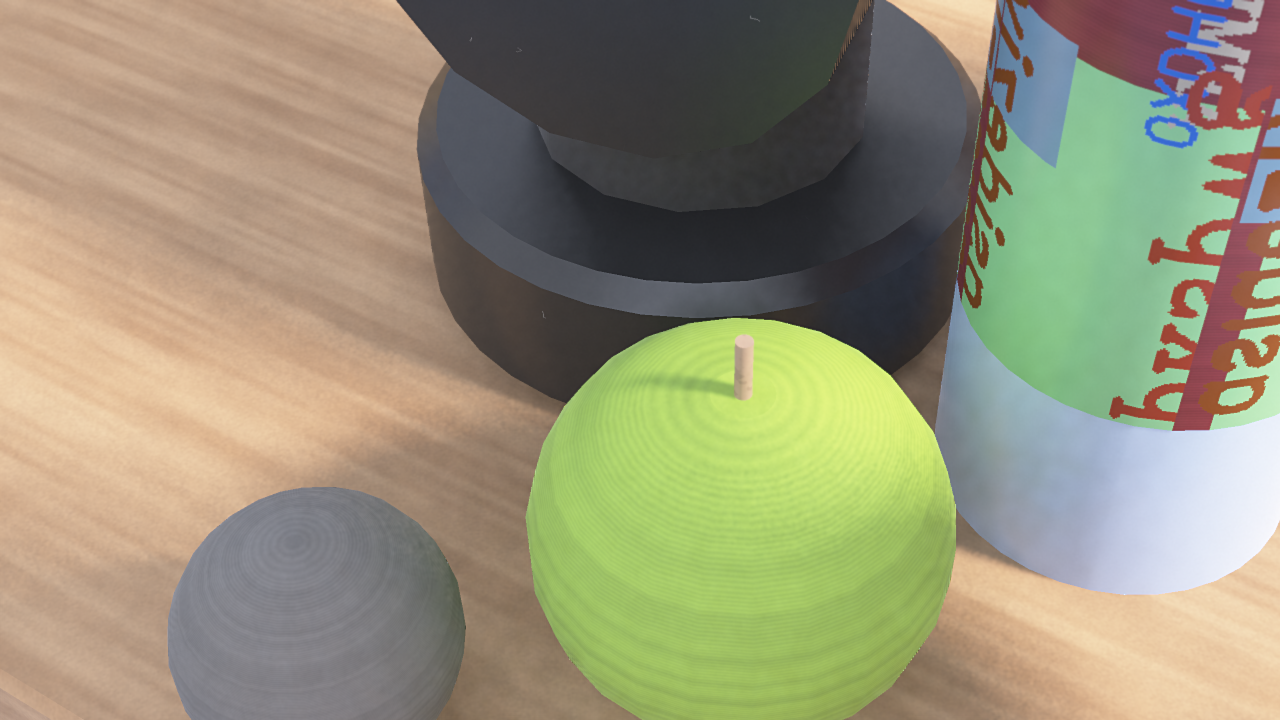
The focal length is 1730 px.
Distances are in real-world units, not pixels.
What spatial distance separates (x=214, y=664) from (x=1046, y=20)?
0.139 meters

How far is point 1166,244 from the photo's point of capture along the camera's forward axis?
228 millimetres

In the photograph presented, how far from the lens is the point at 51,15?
1.322 feet

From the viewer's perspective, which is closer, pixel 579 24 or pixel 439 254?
pixel 579 24

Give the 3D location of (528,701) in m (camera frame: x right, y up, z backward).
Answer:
(-0.017, -0.053, -0.269)

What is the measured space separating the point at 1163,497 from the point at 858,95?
86 millimetres

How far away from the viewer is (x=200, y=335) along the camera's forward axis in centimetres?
32.8

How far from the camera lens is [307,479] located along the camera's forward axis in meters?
0.302

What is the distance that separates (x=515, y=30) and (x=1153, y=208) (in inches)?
3.90

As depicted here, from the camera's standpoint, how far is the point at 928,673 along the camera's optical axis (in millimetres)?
271

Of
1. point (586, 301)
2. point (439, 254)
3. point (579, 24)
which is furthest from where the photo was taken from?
point (439, 254)

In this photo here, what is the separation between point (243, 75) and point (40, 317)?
8.1 centimetres

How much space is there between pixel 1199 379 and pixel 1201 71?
0.053 m

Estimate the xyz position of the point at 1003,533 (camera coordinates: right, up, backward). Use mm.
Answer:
(60, -28, -284)

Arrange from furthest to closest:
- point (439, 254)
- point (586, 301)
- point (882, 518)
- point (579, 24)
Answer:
point (439, 254) → point (586, 301) → point (579, 24) → point (882, 518)

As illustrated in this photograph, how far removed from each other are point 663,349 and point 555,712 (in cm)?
6.3

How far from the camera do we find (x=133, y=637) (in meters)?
0.280

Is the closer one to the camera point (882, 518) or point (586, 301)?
point (882, 518)

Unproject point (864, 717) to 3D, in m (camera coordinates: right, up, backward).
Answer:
(0.034, -0.055, -0.266)

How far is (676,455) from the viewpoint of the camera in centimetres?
23.0

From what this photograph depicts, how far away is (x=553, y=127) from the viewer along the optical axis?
275 millimetres

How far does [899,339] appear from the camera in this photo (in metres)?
0.305
